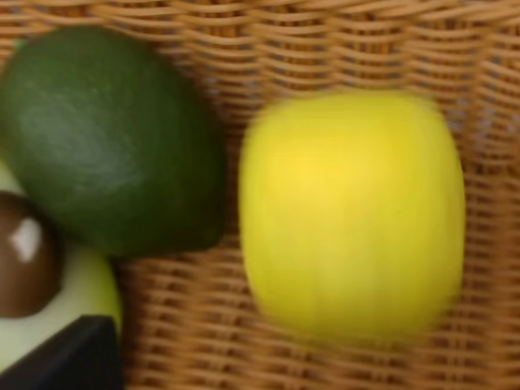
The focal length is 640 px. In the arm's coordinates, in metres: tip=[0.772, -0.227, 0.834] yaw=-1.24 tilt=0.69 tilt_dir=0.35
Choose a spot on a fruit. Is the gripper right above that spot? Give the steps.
Fruit: pixel (17, 334)
Going straight down, the gripper lands at: (359, 362)
Offset right in the image: about -0.112 m
Offset up in the image: about 0.010 m
Image right, in the arm's axes = (cos(yaw), sin(yaw)) = (cos(-1.24), sin(-1.24)) = (0.325, -0.946)
Image up, in the arm's axes = (-sin(yaw), cos(yaw)) = (0.946, 0.325)
Move = offset right * image right + offset up * image up = -0.112 * (0.325, -0.946) + 0.010 * (0.946, 0.325) = (-0.027, 0.109) m
Goal = tip + move = (0.772, -0.227) + (-0.027, 0.109) = (0.745, -0.118) m
Distance to move = sqrt((-0.027)^2 + 0.109^2) = 0.112 m
Lined up (within 0.02 m)? 0.112 >= 0.02, so no
